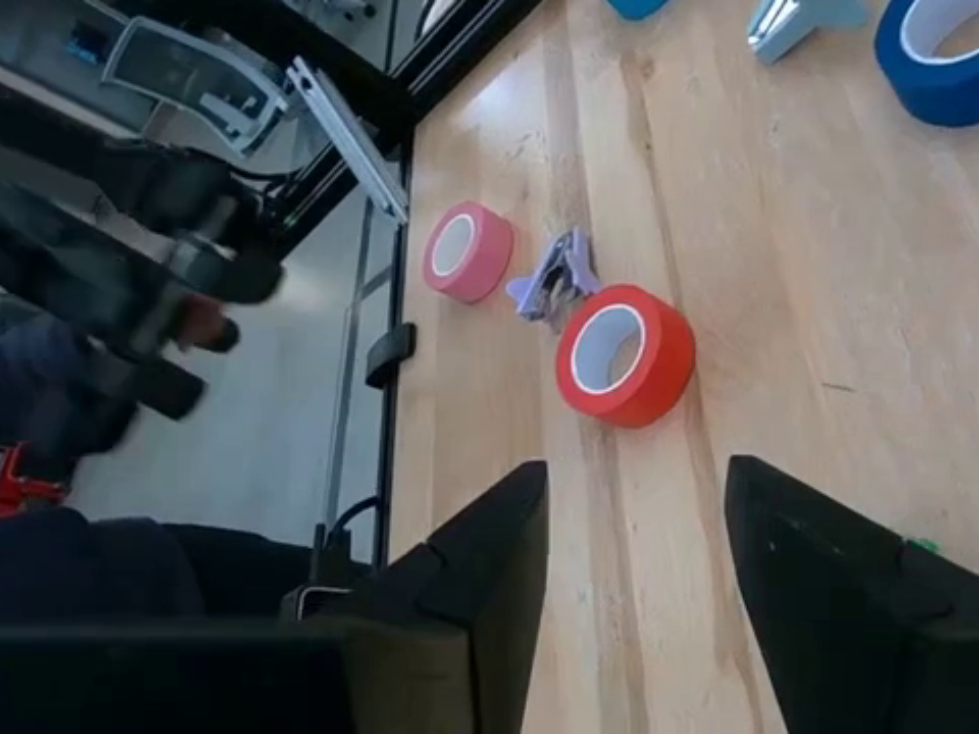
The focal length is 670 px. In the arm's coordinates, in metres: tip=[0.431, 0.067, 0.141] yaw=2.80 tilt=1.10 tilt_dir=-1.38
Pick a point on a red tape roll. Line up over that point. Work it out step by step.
Red tape roll: pixel (631, 396)
Going straight down, the gripper lands at: (936, 601)
Offset right in the image ≈ -0.088 m
Offset up in the image ≈ 0.090 m
Image right, in the arm's axes = (cos(yaw), sin(yaw)) = (cos(2.80), sin(2.80)) = (-0.942, 0.335)
Image up, in the arm's axes = (-sin(yaw), cos(yaw)) = (-0.335, -0.942)
Move = offset right × image right + offset up × image up = -0.088 × (-0.942, 0.335) + 0.090 × (-0.335, -0.942) = (0.053, -0.114) m
New position = tip + move = (0.431, 0.067) + (0.053, -0.114) = (0.484, -0.047) m
Distance to move = √(0.053² + (-0.114)²) = 0.126 m
Lined up before the move (within 0.02 m)? 0.126 ≥ 0.02, so no
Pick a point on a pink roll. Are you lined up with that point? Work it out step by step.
Pink roll: pixel (472, 241)
Going straight down, the gripper lands at: (936, 601)
Offset right in the image ≈ -0.197 m
Offset up in the image ≈ 0.231 m
Image right, in the arm's axes = (cos(yaw), sin(yaw)) = (cos(2.80), sin(2.80)) = (-0.942, 0.335)
Image up, in the arm's axes = (-sin(yaw), cos(yaw)) = (-0.335, -0.942)
Move = offset right × image right + offset up × image up = -0.197 × (-0.942, 0.335) + 0.231 × (-0.335, -0.942) = (0.108, -0.284) m
New position = tip + move = (0.431, 0.067) + (0.108, -0.284) = (0.539, -0.217) m
Distance to move = √(0.108² + (-0.284)²) = 0.304 m
Lined up (within 0.02 m)? 0.304 ≥ 0.02, so no
